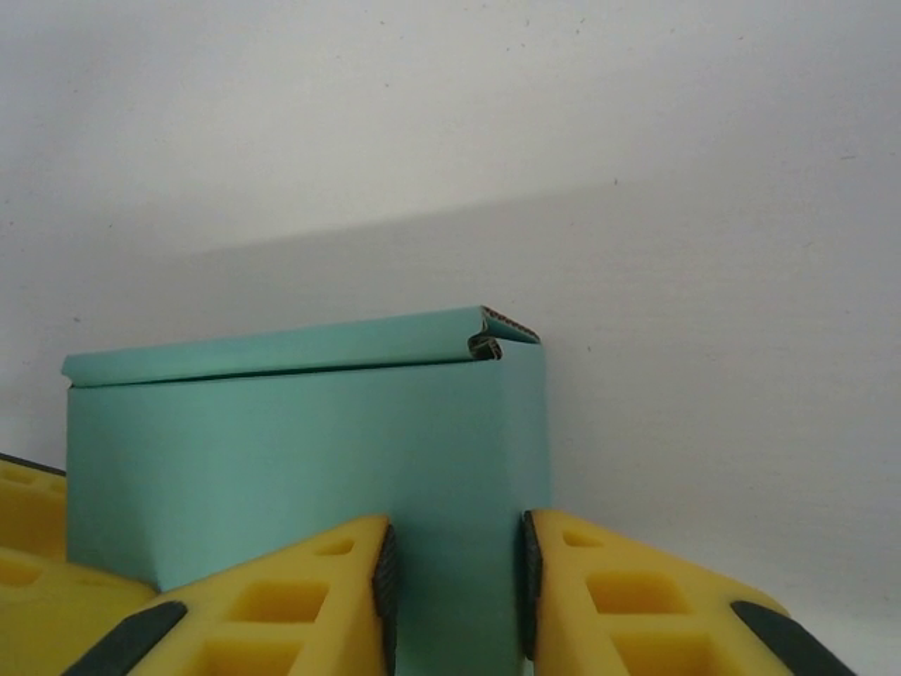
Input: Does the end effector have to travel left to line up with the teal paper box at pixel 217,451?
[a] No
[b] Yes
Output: b
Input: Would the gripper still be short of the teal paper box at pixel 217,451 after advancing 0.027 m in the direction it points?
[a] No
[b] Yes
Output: a
